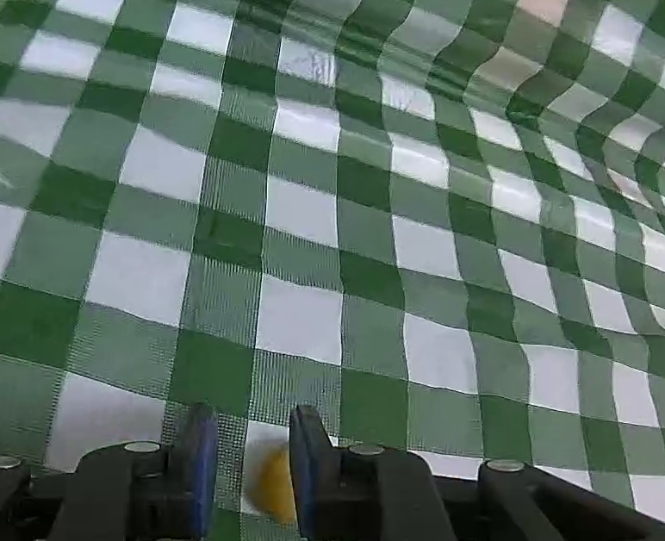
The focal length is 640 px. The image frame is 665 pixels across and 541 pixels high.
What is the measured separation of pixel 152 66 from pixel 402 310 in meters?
0.17

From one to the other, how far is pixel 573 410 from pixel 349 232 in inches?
5.17

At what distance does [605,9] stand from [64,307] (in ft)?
1.18

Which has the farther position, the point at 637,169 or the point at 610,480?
the point at 637,169

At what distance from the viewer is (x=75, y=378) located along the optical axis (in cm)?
18.4

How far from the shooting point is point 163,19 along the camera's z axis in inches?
12.54

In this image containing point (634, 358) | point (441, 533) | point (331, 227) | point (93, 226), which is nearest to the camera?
point (441, 533)

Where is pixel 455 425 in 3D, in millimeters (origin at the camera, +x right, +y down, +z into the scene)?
(49, 60, 242)

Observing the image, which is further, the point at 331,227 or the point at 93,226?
the point at 331,227

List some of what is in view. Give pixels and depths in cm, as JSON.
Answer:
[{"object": "yellow fruit", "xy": [271, 487], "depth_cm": 19.4}]

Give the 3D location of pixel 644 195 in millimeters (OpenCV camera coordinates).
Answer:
(233, -54, 433)

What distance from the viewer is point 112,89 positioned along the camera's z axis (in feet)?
0.88

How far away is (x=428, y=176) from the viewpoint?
33.0 cm

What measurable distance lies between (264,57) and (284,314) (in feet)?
0.54

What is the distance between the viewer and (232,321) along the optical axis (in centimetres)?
22.4

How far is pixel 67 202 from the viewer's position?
22.0 cm

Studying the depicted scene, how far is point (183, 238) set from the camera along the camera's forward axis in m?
0.23

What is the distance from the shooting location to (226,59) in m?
0.32
